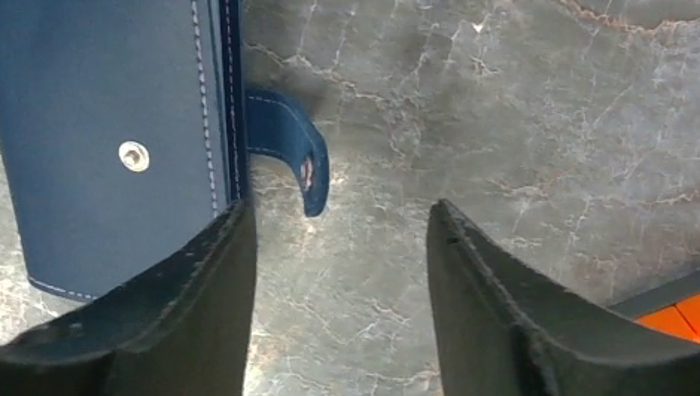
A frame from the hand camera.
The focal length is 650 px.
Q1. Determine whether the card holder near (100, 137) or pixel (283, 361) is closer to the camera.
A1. Should be the card holder near (100, 137).

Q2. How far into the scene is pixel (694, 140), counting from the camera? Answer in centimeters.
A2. I'd say 20.3 cm.

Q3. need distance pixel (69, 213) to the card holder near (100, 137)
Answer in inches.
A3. Roughly 1.1 in in a straight line.

